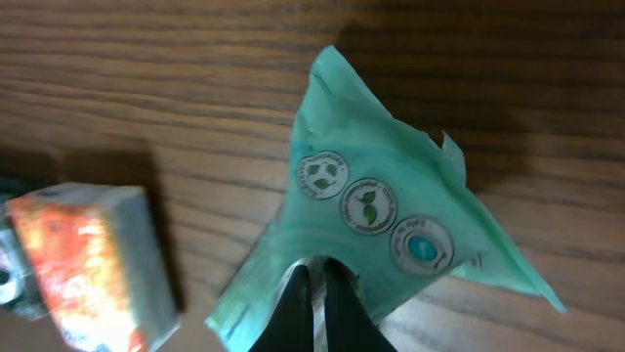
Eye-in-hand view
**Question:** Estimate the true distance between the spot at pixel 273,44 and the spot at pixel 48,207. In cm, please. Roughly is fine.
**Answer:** 10 cm.

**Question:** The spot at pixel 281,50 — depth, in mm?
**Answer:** 107 mm.

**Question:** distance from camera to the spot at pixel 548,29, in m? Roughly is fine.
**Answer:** 0.09 m.

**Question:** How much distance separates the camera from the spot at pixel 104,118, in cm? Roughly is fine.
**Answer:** 13 cm.

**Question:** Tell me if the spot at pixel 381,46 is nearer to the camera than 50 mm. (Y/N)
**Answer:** N.

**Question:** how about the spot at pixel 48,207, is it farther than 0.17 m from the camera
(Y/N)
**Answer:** N.

